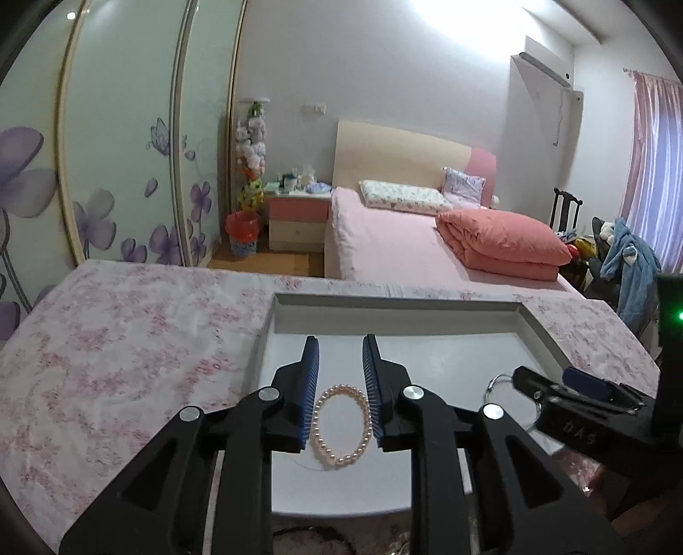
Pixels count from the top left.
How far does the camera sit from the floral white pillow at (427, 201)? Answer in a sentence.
Relative to the camera, the floral white pillow at (427, 201) sits at a depth of 1.724 metres.

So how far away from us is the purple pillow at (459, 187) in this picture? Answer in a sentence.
Along the camera's viewing axis, the purple pillow at (459, 187) is 1.955 metres out.

